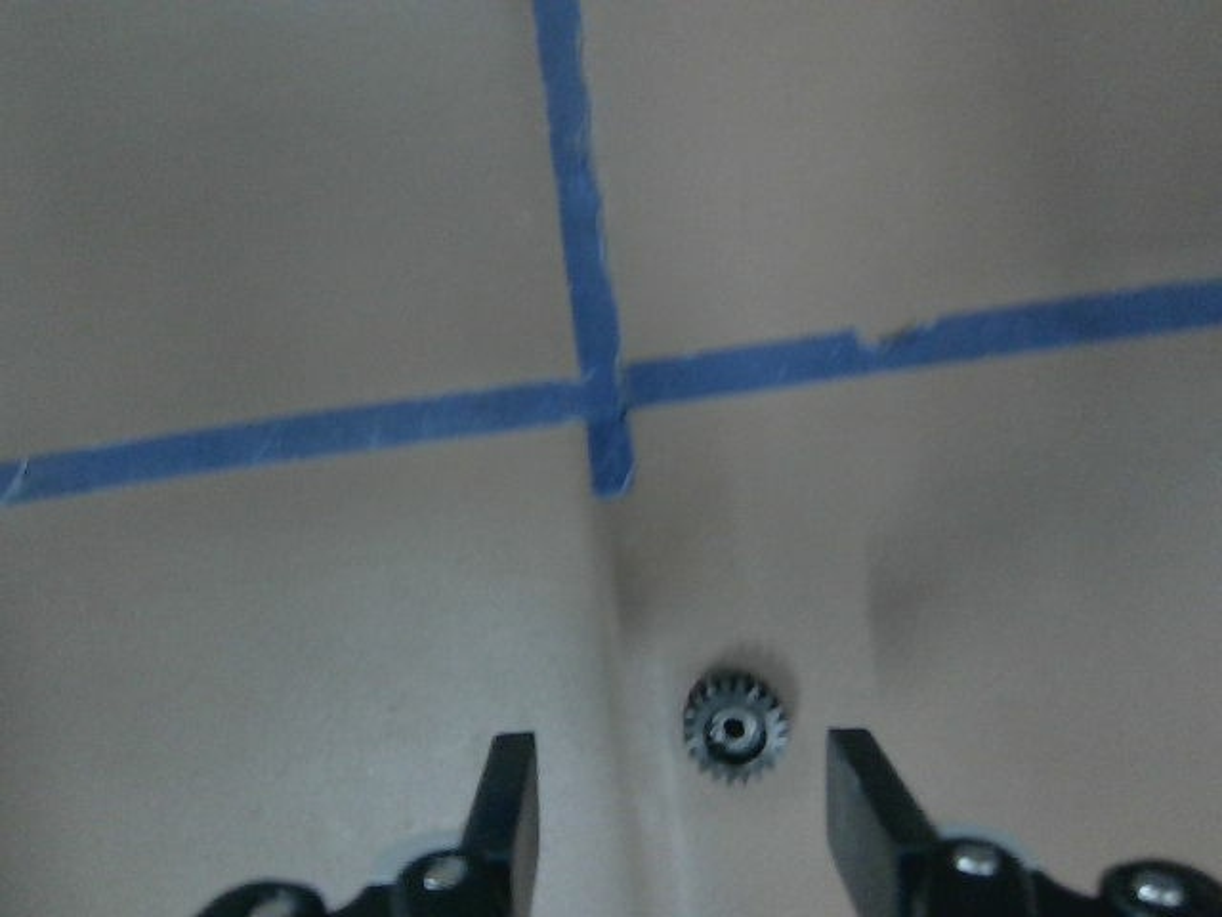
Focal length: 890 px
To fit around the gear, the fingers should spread 2 centimetres.
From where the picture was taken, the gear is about 19 centimetres away.
